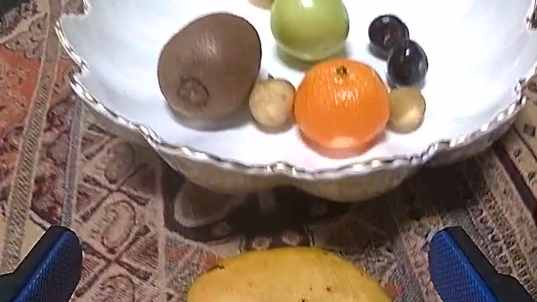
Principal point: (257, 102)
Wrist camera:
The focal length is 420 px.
**Question:** Tell me the x, y and z of the kiwi as seen from the camera, in inches, with x right, y down, z forward.
**Answer:** (-0.9, -0.8, 8.0)

